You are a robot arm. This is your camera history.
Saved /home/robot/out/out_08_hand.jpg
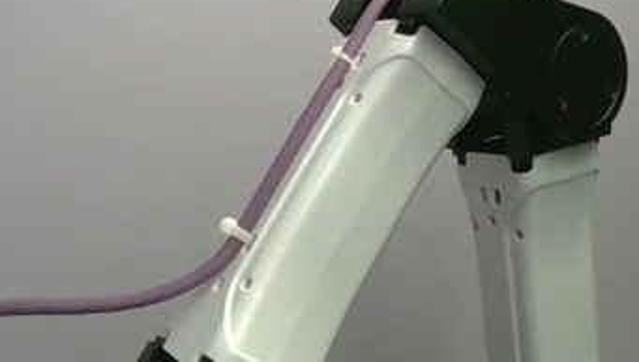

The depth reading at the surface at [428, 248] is 77.8 cm.
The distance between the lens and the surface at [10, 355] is 84.2 cm.
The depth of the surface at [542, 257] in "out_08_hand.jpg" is 40.4 cm.
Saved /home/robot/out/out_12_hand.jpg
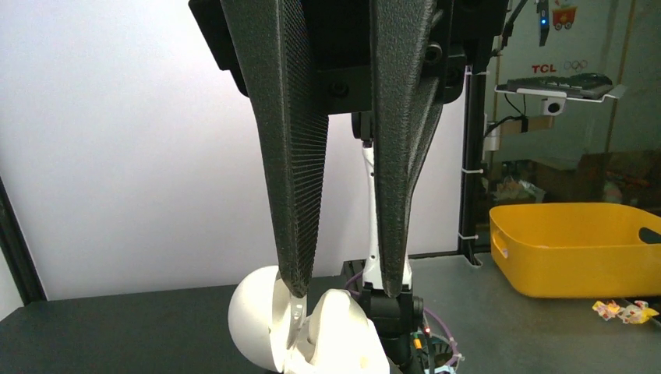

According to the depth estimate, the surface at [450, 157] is 74.6 cm from the camera.
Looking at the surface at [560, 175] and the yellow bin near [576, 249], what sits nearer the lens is the yellow bin near [576, 249].
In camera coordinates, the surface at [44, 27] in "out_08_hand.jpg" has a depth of 77.2 cm.
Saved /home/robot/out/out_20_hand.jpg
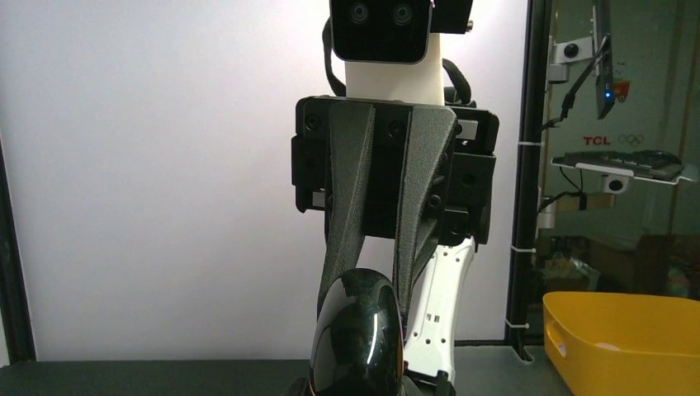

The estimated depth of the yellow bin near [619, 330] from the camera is 68.2 cm.
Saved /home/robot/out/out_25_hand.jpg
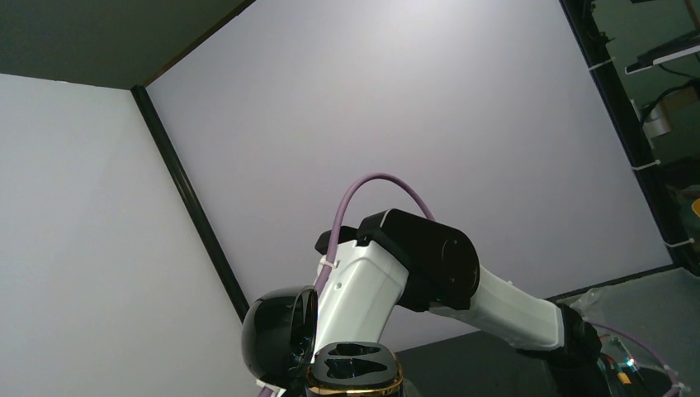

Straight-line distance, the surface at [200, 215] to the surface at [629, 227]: 102.6 cm.
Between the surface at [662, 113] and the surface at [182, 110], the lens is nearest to the surface at [662, 113].
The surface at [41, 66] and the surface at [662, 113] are 138.6 cm apart.
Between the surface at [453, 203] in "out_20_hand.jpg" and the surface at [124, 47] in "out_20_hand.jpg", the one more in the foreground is the surface at [453, 203] in "out_20_hand.jpg".
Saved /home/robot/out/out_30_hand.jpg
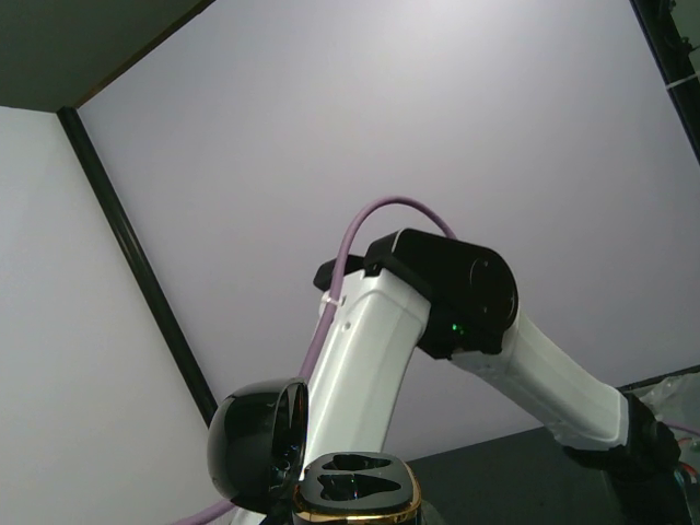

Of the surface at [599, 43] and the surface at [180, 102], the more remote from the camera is the surface at [180, 102].
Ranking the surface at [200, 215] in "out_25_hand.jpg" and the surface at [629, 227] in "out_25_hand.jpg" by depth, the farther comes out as the surface at [200, 215] in "out_25_hand.jpg".
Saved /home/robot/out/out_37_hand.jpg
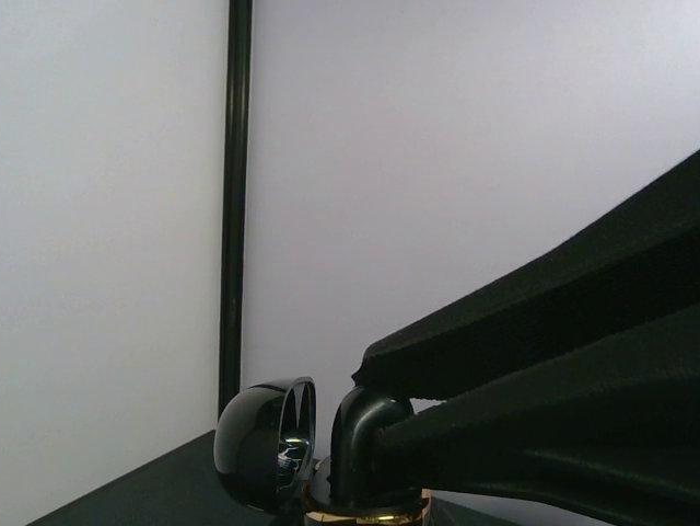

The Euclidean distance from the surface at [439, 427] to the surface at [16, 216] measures 62.6 cm.
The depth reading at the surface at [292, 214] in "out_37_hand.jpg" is 82.1 cm.
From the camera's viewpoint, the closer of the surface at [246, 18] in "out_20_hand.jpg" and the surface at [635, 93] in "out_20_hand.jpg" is the surface at [246, 18] in "out_20_hand.jpg".
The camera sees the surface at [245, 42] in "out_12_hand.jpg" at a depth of 7.8 cm.
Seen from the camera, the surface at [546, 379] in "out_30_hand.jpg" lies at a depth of 37.8 cm.
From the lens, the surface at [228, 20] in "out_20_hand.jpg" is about 63.7 cm away.
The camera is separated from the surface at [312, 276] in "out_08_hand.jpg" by 34.4 cm.
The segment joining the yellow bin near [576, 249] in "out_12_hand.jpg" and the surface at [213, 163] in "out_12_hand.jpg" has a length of 70.2 cm.
